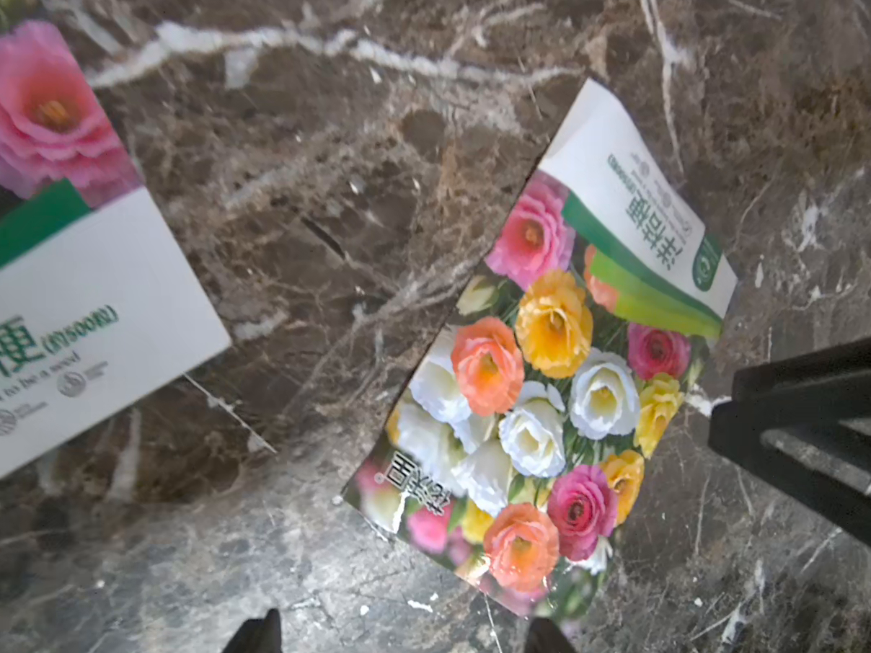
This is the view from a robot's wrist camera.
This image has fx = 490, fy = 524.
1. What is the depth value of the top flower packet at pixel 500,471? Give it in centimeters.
It's 17.8 centimeters away.
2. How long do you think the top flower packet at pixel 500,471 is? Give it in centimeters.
Around 17.0 centimeters, longest side.
